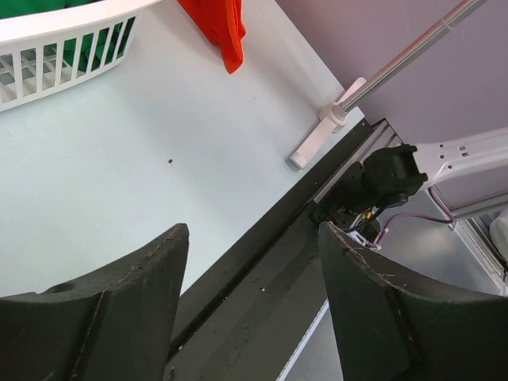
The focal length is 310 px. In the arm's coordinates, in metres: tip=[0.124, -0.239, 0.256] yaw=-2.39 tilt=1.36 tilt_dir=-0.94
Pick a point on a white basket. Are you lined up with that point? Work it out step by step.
White basket: pixel (36, 71)
Where the gripper would land if it went straight down: (140, 293)
Offset right in the picture: about -0.146 m
Offset up in the picture: about 0.191 m
Picture right, in the arm's axes = (cos(yaw), sin(yaw)) = (cos(-2.39), sin(-2.39)) = (-0.731, -0.683)
Picture up, in the arm's axes = (-sin(yaw), cos(yaw)) = (0.683, -0.731)
Move = offset right * picture right + offset up * picture up = -0.146 * (-0.731, -0.683) + 0.191 * (0.683, -0.731) = (0.237, -0.040) m
New position = tip + move = (0.124, -0.239) + (0.237, -0.040) = (0.361, -0.279) m
Distance to move = sqrt(0.237^2 + (-0.040)^2) = 0.240 m
Lined up (within 0.02 m)? 0.240 >= 0.02, so no
